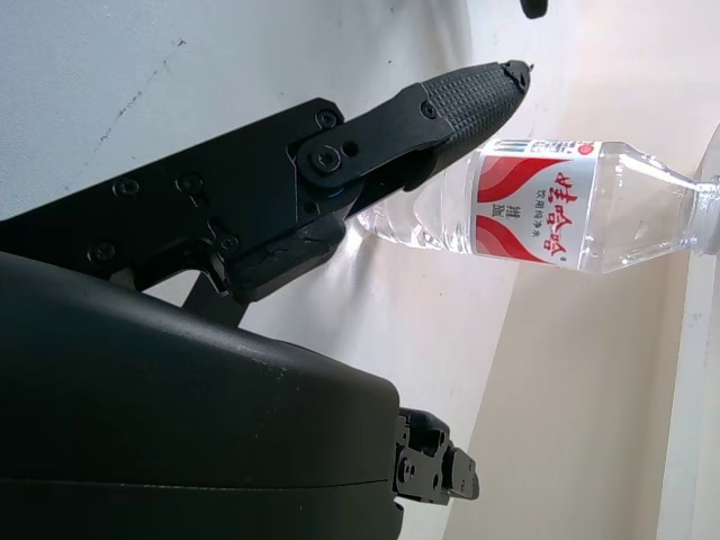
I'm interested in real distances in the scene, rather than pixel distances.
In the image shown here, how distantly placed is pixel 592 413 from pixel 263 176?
79.2cm

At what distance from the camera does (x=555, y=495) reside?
2.288 feet

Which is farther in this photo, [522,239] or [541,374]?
[541,374]

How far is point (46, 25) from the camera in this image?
0.320 feet

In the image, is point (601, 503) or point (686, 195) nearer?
point (686, 195)

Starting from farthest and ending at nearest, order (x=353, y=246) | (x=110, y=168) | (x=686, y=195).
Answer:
(x=353, y=246) > (x=686, y=195) > (x=110, y=168)

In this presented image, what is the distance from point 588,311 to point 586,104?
456 millimetres

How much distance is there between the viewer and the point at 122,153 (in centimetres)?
11.7

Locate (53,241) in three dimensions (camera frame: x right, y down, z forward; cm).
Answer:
(-4.6, -0.4, 6.3)

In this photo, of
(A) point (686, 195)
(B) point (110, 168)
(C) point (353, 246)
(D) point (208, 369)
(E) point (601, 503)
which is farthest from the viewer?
(E) point (601, 503)

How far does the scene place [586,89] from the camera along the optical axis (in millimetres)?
936

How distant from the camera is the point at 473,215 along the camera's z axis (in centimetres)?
20.6

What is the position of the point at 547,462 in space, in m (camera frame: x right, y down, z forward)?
(0.291, 0.313, 0.717)

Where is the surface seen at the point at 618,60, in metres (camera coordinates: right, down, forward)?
(0.533, -0.452, 0.937)

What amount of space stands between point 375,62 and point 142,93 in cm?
13.3

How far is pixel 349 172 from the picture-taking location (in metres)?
0.082

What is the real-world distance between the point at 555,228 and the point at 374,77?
116 millimetres

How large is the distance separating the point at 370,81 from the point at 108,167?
0.142 meters

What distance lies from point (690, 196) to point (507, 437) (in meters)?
0.664

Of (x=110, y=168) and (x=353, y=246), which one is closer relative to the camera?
(x=110, y=168)

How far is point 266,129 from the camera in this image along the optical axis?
3.10 inches

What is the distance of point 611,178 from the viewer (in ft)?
0.568

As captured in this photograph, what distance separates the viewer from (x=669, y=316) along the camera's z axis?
0.722 m
